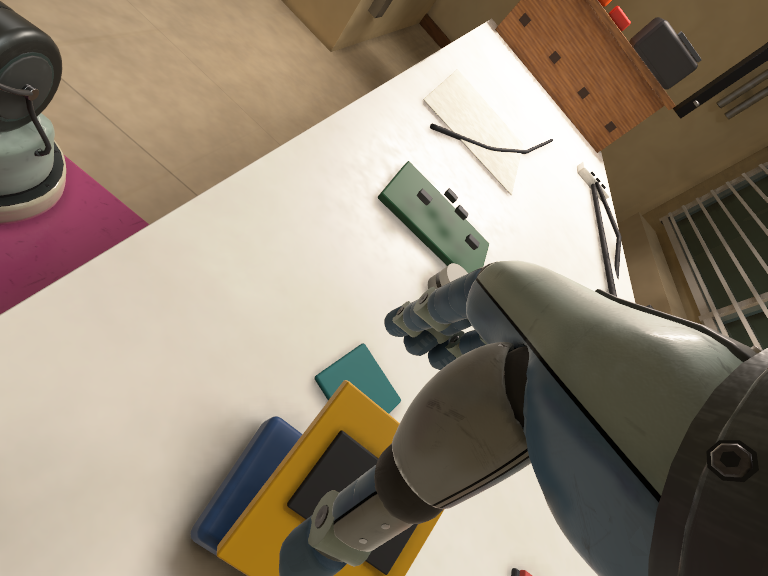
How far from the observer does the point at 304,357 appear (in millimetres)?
480

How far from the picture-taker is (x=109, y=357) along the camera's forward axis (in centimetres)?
35.3

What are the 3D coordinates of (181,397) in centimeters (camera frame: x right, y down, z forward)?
(-20.2, 10.9, 37.4)

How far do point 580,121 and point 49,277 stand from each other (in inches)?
117.31

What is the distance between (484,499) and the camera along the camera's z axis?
554 mm

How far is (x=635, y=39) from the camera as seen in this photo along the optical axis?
225.1 centimetres

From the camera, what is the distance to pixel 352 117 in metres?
0.828

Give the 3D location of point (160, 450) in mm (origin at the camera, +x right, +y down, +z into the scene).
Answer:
(-205, 149, 344)

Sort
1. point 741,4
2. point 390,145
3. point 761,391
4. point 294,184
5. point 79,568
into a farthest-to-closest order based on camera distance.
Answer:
point 741,4
point 390,145
point 294,184
point 79,568
point 761,391

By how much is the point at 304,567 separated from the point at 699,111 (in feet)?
18.132

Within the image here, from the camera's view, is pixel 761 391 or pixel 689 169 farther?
pixel 689 169

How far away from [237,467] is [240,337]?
144 millimetres

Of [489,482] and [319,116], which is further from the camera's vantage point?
[319,116]

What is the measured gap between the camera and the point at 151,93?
61.21 inches

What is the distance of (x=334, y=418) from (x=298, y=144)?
1.700 feet

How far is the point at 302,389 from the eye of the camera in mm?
458

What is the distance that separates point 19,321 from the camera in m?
0.326

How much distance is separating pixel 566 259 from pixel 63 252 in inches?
50.63

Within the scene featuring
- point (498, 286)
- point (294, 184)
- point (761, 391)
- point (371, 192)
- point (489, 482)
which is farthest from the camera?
point (371, 192)

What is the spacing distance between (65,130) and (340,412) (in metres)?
1.537

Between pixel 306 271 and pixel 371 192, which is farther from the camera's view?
pixel 371 192

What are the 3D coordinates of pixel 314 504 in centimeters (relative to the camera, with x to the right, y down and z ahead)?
(-5.6, 17.5, 30.3)

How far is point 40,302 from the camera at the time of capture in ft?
1.117
